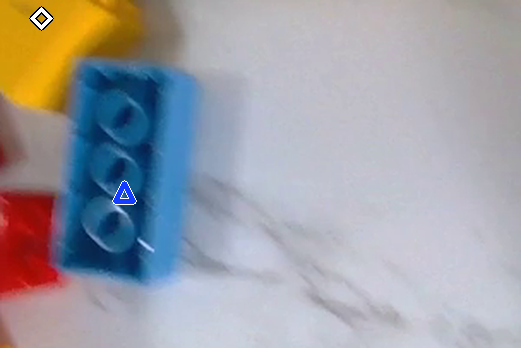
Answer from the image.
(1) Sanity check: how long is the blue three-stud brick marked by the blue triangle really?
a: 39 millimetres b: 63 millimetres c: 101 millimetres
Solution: b
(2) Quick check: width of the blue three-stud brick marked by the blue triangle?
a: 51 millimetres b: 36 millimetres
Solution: b
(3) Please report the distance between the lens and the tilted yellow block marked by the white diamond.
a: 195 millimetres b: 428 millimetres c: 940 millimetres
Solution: a
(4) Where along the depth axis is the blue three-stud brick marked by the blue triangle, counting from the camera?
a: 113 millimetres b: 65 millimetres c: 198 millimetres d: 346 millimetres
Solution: c
